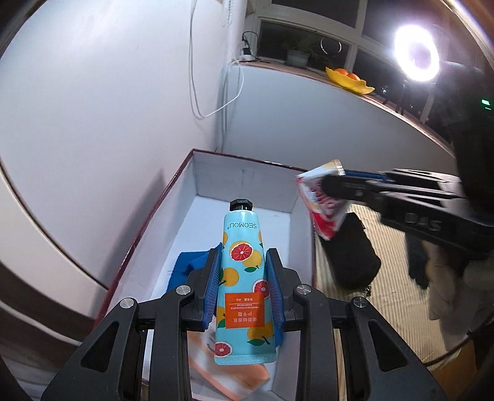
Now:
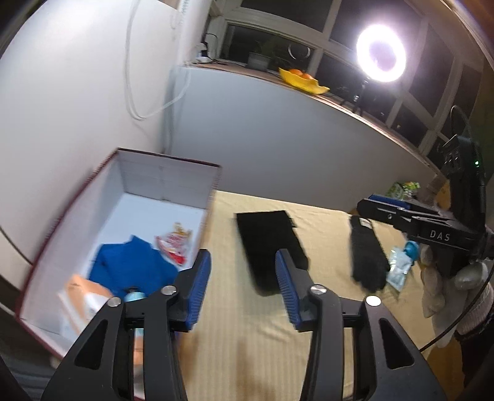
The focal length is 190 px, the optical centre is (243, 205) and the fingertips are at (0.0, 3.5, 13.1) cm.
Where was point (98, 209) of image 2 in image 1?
[174, 216]
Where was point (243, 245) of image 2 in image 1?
[325, 247]
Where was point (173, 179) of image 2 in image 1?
[254, 182]
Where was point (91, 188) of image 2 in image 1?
[169, 194]
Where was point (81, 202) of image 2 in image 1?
[160, 210]
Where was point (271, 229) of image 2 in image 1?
[347, 231]
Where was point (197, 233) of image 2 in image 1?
[288, 239]
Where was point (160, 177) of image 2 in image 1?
[241, 180]
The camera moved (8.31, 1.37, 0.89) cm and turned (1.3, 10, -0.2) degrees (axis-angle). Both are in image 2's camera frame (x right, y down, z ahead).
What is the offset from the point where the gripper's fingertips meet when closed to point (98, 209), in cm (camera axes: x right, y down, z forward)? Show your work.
In image 1: (174, 216)
Lens distortion: too large to triangulate
Estimated depth ≈ 23.9 cm
Right of the camera ≈ -23.2 cm
Down from the camera ≈ 0.7 cm
From the fingertips = (right, down, depth) - fingertips = (-23.2, 0.7, 23.9) - (0.0, 3.5, 13.1) = (-23.2, -2.8, 10.8) cm
Between the fingers? no
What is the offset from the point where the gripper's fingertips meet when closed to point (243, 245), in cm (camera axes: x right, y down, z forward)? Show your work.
In image 1: (325, 247)
Lens distortion: too large to triangulate
Estimated depth ≈ 30.1 cm
Right of the camera = (x - centre x) · depth / focal length = (243 - 243) · 30.1 / 190 = 0.0 cm
Down from the camera = (y - centre y) · depth / focal length = (245 - 205) · 30.1 / 190 = 6.3 cm
From the fingertips = (right, down, depth) - fingertips = (0.0, 6.3, 30.1) - (0.0, 3.5, 13.1) = (0.0, 2.8, 17.0) cm
Between the fingers? no
